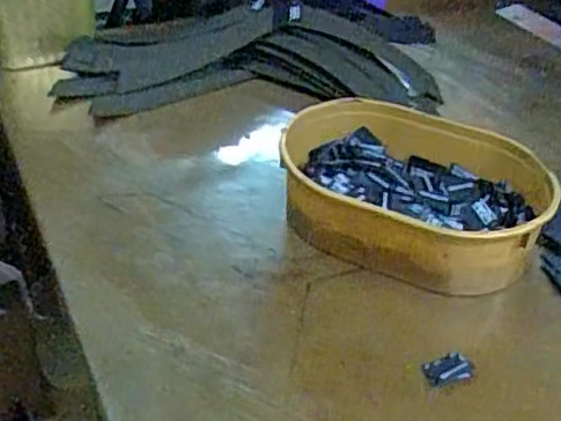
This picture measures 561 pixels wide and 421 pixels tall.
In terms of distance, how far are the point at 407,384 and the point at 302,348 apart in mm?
66

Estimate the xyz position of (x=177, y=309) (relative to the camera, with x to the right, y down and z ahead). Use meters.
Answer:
(-0.065, 0.062, 0.456)

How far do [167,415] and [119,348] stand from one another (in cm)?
5.7

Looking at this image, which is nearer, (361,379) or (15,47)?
(361,379)

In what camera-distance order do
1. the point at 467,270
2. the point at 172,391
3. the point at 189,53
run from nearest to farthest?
the point at 172,391
the point at 467,270
the point at 189,53

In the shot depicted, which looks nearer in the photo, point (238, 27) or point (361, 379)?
point (361, 379)

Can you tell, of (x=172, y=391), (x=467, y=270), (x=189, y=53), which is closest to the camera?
(x=172, y=391)

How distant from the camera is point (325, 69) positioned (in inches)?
26.19

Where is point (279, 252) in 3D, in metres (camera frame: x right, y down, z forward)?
(-0.001, 0.029, 0.497)

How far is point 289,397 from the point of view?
0.407 m

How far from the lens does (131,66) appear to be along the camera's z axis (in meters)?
0.663

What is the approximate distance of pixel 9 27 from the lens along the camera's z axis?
0.716 m

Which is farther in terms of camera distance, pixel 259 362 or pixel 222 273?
pixel 222 273

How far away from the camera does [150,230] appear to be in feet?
1.691

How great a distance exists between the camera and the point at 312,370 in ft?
1.383

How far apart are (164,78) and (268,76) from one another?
9.5cm

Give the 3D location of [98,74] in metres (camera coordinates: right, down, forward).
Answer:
(-0.164, -0.123, 0.661)

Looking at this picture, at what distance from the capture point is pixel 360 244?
1.561 feet

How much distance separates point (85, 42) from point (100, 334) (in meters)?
0.343

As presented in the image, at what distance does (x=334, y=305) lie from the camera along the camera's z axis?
0.461 m

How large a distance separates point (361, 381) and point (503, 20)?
40.3cm

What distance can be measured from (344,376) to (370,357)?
0.81 inches

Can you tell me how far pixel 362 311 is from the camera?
45.6 cm
